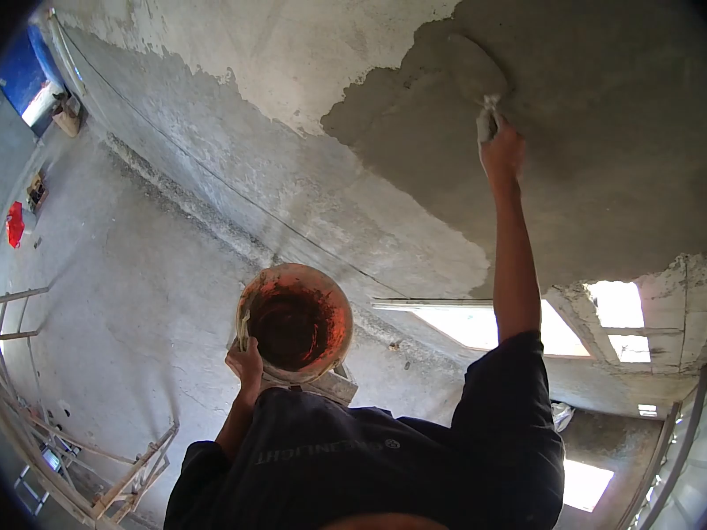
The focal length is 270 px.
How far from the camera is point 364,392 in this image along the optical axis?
2.712m

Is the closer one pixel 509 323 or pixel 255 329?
pixel 509 323

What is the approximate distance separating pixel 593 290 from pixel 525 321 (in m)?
0.662

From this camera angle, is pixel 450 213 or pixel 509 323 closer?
pixel 509 323

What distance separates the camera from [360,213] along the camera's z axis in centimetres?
103.5

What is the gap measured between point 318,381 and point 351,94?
2.581ft

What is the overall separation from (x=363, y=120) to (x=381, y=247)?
0.671 metres

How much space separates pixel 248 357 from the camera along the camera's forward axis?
520 mm

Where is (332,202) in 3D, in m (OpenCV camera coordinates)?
(-0.084, -0.248, 1.057)

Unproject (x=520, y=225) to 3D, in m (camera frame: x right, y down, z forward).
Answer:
(0.245, -0.059, 0.344)

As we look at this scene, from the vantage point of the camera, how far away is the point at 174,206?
226.0cm

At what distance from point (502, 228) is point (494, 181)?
0.237 ft

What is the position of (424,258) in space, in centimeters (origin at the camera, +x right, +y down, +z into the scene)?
(29.1, -2.8, 108.5)

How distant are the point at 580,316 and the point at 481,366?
0.839 m

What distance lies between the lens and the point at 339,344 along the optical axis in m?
0.671

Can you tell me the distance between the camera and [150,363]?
6.456ft

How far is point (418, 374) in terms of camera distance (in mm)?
2939

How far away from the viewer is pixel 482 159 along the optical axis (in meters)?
0.357

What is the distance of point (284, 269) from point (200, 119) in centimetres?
83.8

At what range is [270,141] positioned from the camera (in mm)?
866
